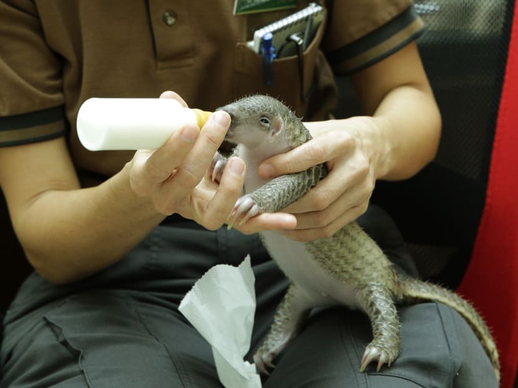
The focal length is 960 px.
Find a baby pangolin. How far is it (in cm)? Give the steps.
Pixel: (327, 257)
Edge pixels: (222, 107), (497, 377)
Span in pixels = √((497 − 222)² + (377 − 107)²) = 385 px
True span ≈ 40.2 cm
Depth = focal length × true span ÷ span in pixels = 960 × 40.2 ÷ 385 = 100.2 cm
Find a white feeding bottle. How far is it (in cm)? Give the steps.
Pixel: (132, 123)
Edge pixels: (77, 126), (210, 114)
Span in pixels = √((210 − 77)² + (126 − 114)²) = 134 px
True span ≈ 10.8 cm
Depth = focal length × true span ÷ span in pixels = 960 × 10.8 ÷ 134 = 77.4 cm
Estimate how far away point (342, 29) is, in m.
1.149
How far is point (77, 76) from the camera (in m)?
1.056
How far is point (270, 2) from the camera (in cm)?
108.3
